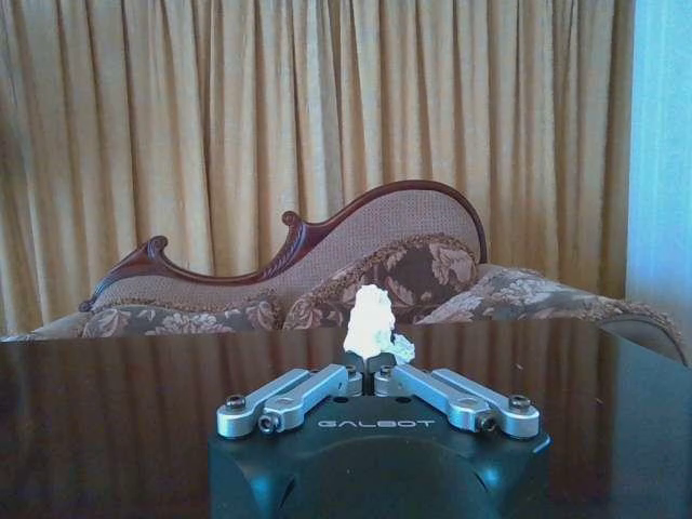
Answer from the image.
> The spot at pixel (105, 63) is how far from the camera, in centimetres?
Maybe 214.7 centimetres.
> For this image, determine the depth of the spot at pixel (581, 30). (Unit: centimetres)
Its depth is about 223.6 centimetres.
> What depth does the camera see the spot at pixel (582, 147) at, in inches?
It's about 90.9 inches away.
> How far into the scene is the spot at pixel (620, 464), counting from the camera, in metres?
I'd say 0.277 metres.
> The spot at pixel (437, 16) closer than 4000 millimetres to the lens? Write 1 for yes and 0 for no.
1
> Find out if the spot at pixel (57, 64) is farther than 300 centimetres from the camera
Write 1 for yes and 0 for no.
0
